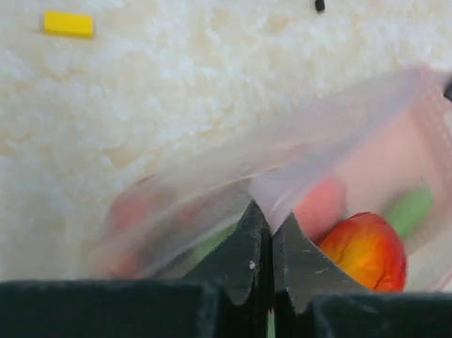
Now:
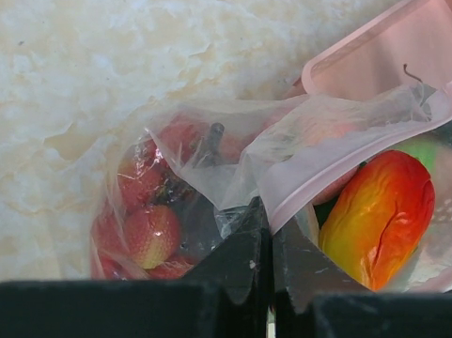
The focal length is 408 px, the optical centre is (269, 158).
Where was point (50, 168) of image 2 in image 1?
[102, 170]
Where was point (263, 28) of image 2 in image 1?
[271, 98]
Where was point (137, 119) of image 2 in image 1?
[172, 146]
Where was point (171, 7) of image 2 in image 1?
[208, 72]
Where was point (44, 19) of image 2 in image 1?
[117, 64]
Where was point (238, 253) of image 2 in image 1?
on the gripper
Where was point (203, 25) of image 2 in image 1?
[229, 88]
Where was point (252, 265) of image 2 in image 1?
on the gripper
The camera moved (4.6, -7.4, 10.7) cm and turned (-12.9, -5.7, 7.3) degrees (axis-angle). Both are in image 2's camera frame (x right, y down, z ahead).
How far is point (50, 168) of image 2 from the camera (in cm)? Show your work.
Same point in image 1: (102, 170)
Lens distortion: small
Corrected for the turn = (102, 170) rotated by (12.9, 5.7, -7.3) degrees = (143, 97)
Shift in x = 143 - 50 = 93 px
Pixels from centre = 143 - 269 = -126 px
Depth = (focal length * move right - pixels from centre * move ahead) / shift = (408 * 4.6 - (-126) * 10.7) / 93 = (1876.8 - (-1348.2)) / 93 = 3225 / 93 = 34.7 cm
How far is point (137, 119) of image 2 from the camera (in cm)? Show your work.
Same point in image 1: (172, 146)
Lens distortion: small
Corrected for the turn = (172, 146) rotated by (12.9, 5.7, -7.3) degrees = (205, 63)
Shift in x = 205 - 137 = 68 px
Pixels from centre = 205 - 269 = -64 px
Depth = (focal length * move right - pixels from centre * move ahead) / shift = (408 * 4.6 - (-64) * 10.7) / 68 = (1876.8 - (-684.8)) / 68 = 2561.6 / 68 = 37.7 cm
